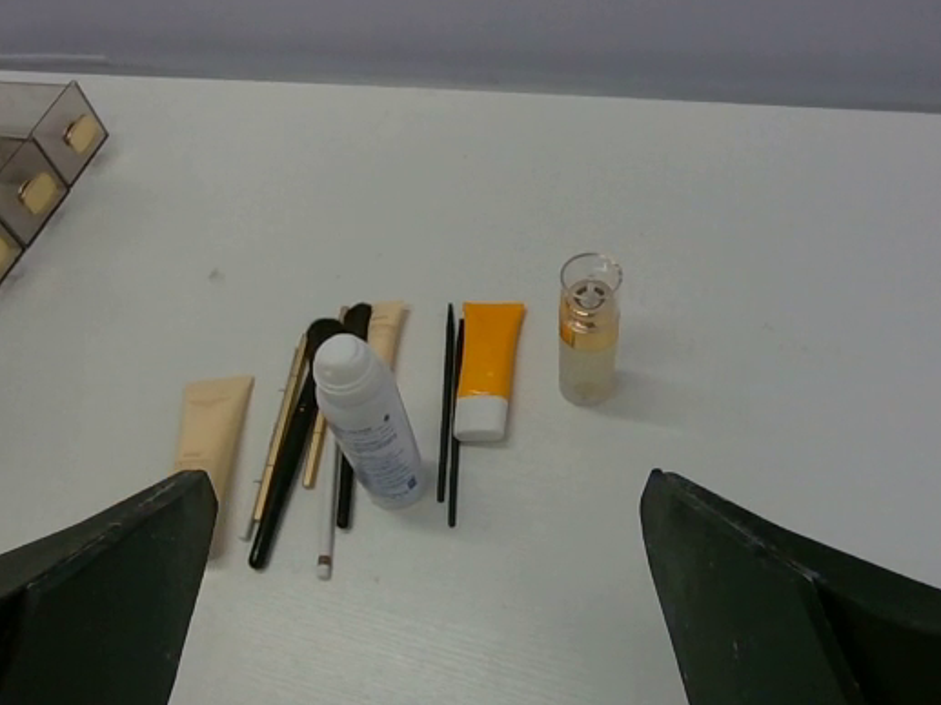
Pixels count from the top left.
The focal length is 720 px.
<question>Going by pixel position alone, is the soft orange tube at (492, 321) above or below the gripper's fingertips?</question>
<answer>above</answer>
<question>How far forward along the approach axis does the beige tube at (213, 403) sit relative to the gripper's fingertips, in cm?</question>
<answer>24.7 centimeters</answer>
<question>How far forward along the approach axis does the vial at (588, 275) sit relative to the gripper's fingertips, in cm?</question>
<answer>22.7 centimeters</answer>
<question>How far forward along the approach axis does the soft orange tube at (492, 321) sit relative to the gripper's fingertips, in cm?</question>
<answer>29.5 centimeters</answer>
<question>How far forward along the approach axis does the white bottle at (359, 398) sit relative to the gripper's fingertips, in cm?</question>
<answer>14.8 centimeters</answer>
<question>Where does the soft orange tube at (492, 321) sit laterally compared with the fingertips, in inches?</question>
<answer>1.9 inches to the right</answer>
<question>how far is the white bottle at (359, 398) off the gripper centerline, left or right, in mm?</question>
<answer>33 millimeters to the left</answer>
